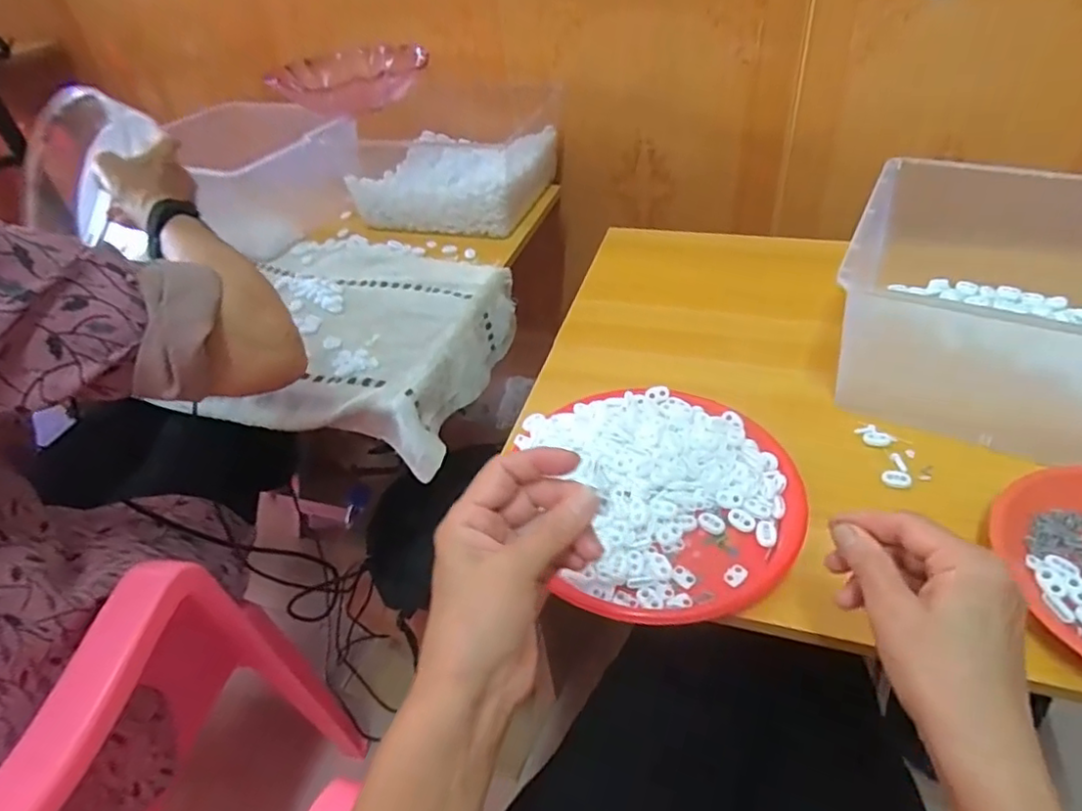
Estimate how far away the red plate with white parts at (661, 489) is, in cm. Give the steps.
Edge pixels: (515, 448), (783, 448)
Real size ≈ 22.5 cm
Size in pixels = 783 - 515 = 268 px
Focal length ≈ 630 px
Depth = focal length × real size / size in pixels = 630 × 22.5 / 268 = 52.9 cm
